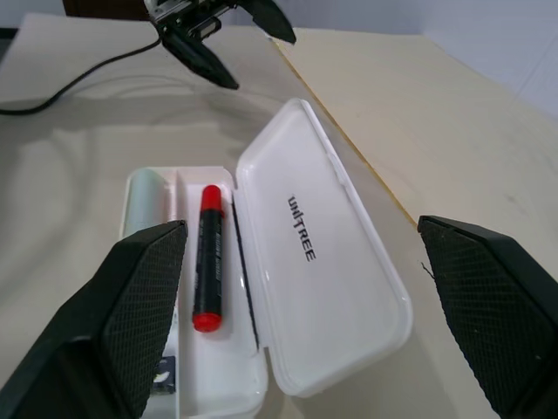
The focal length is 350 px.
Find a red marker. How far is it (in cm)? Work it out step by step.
Pixel: (208, 257)
Edges: (196, 259), (221, 259)
Span in the image = 221 - 196 = 25 px
Actual span: about 1.6 cm
Depth = focal length * actual span / span in the image = 350 * 1.6 / 25 = 22.4 cm
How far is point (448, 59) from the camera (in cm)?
71.6
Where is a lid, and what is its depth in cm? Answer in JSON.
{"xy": [314, 287], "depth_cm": 18.6}
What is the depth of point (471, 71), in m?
0.686
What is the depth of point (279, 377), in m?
0.185
